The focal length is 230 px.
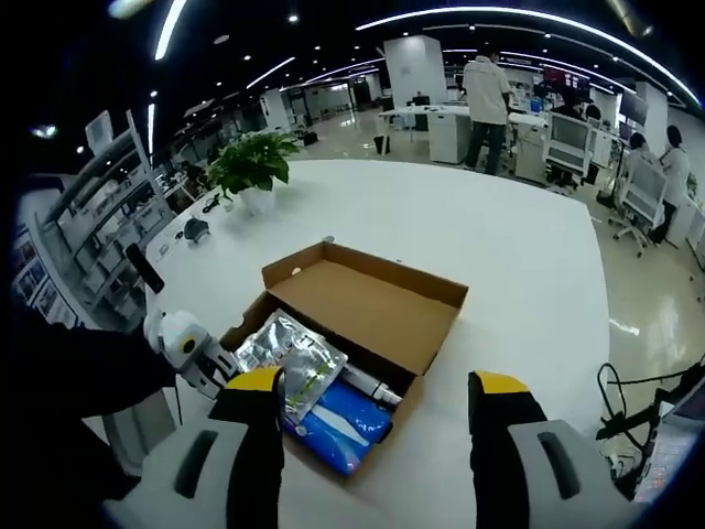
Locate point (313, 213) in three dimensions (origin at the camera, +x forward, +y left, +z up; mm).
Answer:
(745, 191, 188)

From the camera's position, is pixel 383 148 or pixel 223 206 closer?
pixel 223 206

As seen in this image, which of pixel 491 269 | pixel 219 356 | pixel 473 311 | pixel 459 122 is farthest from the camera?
pixel 459 122

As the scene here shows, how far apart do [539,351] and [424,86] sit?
597.9 cm

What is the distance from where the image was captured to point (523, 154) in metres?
2.123

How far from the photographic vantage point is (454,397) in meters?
0.278

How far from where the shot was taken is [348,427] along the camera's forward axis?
227 millimetres

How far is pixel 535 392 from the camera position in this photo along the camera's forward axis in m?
0.243

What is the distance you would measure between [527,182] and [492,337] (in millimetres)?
2938

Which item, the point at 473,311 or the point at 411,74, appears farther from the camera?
the point at 411,74

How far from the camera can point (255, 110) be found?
15.776 feet

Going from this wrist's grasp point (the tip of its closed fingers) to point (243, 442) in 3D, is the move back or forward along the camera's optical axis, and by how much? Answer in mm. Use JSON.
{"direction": "back", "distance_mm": 77}

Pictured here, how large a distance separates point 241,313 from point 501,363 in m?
0.530

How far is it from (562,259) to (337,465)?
586mm

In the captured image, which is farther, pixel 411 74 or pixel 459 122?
pixel 411 74

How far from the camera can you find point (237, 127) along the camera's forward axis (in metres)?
4.794

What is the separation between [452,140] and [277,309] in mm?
3027

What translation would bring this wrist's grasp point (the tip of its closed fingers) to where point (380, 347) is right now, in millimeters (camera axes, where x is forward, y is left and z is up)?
(143, -1, -40)

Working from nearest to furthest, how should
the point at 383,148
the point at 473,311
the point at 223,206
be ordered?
1. the point at 473,311
2. the point at 223,206
3. the point at 383,148

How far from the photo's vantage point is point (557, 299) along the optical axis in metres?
0.342

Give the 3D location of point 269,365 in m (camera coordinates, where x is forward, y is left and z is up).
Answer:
(0.296, 0.148, -0.140)

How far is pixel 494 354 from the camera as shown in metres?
0.310

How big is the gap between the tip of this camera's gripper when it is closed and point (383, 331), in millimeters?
173

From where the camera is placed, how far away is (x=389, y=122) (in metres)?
4.546

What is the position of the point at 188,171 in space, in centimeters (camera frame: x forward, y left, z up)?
(364.0, 404.7, 218.4)

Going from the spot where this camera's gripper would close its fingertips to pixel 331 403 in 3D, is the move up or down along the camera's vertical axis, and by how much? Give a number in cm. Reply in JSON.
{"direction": "down", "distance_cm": 11.3}

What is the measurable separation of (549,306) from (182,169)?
6189 mm
